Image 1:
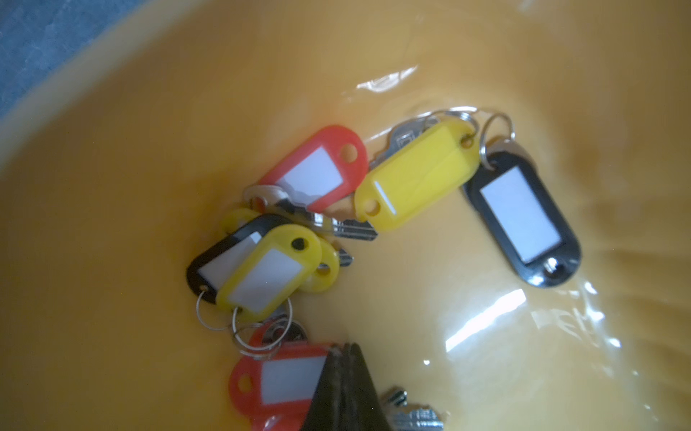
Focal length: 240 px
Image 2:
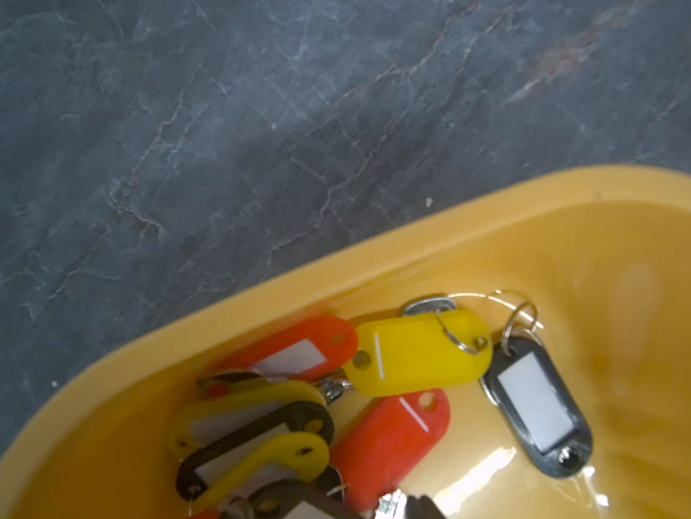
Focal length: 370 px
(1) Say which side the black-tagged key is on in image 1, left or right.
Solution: right
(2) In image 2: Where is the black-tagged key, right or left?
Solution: right
